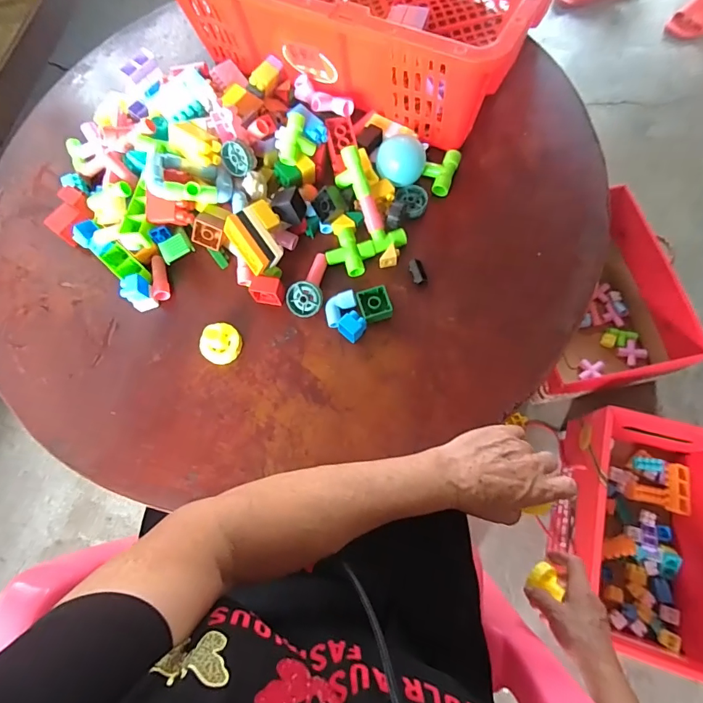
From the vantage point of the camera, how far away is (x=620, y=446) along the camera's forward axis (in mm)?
956

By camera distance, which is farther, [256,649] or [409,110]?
[409,110]

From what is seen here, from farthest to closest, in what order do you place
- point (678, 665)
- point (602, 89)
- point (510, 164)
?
1. point (602, 89)
2. point (678, 665)
3. point (510, 164)

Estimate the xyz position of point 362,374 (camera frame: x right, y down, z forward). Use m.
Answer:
(0.010, 0.023, 0.463)

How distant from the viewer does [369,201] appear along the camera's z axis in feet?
1.60

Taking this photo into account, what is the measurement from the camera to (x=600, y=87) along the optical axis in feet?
4.25

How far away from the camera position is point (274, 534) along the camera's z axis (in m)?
0.32

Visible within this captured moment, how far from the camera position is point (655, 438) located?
0.85m

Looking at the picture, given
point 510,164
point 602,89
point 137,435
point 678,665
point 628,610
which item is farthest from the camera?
point 602,89

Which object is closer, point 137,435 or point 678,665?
point 137,435

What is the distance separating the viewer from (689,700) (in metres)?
0.86

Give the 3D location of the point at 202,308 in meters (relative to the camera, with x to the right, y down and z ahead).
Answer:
(-0.179, -0.053, 0.504)

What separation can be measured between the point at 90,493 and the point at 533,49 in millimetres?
1249

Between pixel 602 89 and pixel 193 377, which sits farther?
pixel 602 89

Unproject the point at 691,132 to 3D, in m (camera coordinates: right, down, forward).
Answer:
(0.922, -0.602, 1.208)

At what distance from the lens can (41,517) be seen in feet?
3.33

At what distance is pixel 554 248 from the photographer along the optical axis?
0.50m

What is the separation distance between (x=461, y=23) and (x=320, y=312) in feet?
1.64

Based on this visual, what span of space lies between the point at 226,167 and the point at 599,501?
2.487 ft

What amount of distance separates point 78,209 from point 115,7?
4.238 ft

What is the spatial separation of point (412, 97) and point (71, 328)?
19.26 inches

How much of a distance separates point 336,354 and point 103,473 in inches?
11.07

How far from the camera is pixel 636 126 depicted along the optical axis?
1239 millimetres
